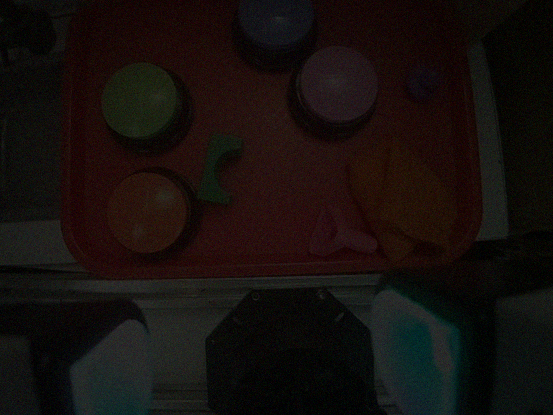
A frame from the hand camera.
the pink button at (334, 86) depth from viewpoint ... 11 in
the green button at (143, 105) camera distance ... 10 in
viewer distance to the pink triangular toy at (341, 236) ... 10 in
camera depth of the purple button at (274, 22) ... 11 in
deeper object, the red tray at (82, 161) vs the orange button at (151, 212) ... the red tray
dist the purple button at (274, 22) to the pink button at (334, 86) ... 3 in
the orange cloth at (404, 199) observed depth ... 11 in
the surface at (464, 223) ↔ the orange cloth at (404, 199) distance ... 3 in
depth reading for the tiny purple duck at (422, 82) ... 12 in
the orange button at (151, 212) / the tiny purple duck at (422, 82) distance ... 11 in
